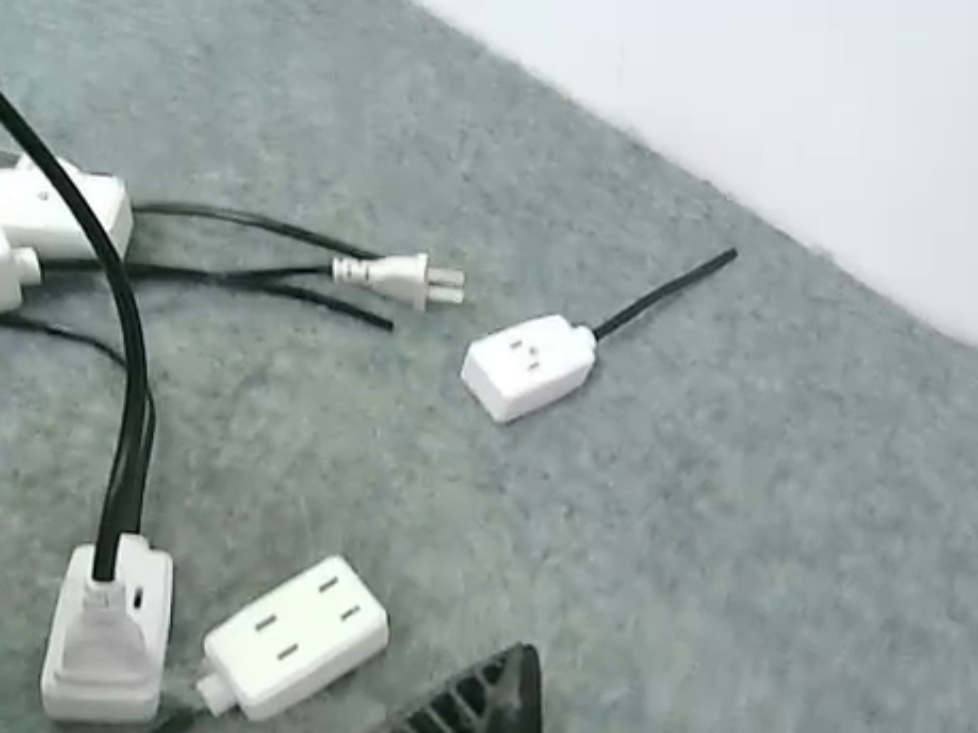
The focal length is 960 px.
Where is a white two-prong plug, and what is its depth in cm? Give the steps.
Pixel: (109, 625)
Opposite edges: (95, 720), (122, 535)
Size in the image = √((122 − 95)² + (720 − 535)²) = 187 px
True size ≈ 5.5 cm
Distance = focal length × true size / size in the image = 960 × 5.5 / 187 = 28.2 cm
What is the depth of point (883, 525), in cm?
42.3
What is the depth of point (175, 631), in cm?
29.9
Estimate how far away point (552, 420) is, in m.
0.394
